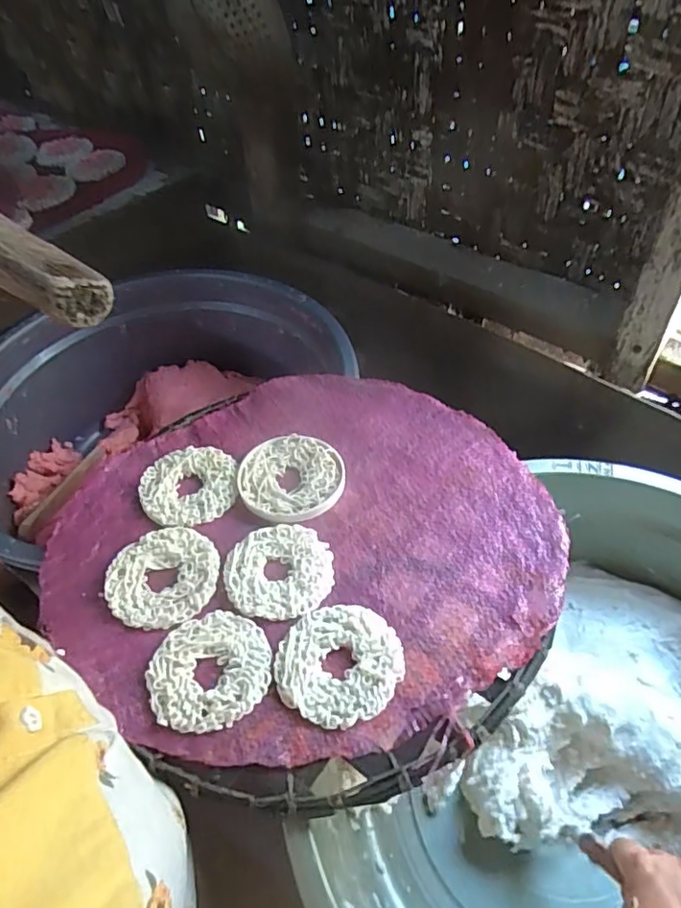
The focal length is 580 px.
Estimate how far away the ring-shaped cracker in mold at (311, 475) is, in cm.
48.5
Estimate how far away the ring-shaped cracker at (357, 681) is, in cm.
37.8
